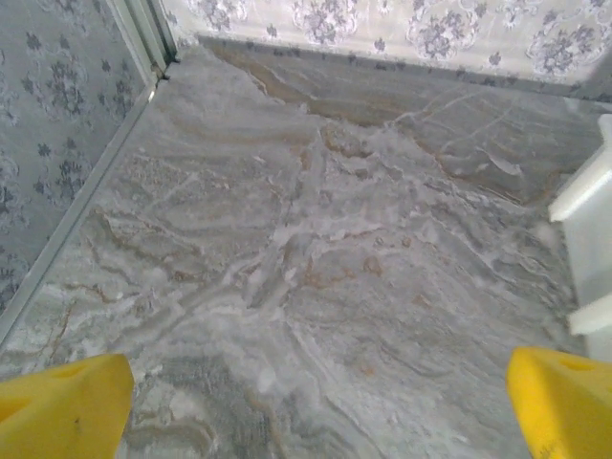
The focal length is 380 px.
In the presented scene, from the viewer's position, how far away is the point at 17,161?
306mm

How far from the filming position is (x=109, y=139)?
0.41 metres

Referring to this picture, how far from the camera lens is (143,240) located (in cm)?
29.4

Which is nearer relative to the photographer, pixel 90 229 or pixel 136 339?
pixel 136 339

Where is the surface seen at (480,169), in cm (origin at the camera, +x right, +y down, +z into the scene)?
(14.8, -5.2, 32.5)

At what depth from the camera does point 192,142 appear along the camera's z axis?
0.34 metres

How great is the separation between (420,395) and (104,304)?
0.23 metres

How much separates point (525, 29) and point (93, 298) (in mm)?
435

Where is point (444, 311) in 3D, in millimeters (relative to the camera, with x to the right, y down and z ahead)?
(94, 57, 264)

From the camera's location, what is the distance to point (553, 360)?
80 mm

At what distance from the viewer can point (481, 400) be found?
0.23m

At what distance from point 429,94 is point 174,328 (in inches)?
12.40

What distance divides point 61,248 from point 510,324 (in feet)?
1.12

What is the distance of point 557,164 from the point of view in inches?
12.83

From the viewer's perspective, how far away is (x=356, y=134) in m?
0.35

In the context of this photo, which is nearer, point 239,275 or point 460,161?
point 239,275

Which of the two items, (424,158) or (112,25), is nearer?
(424,158)
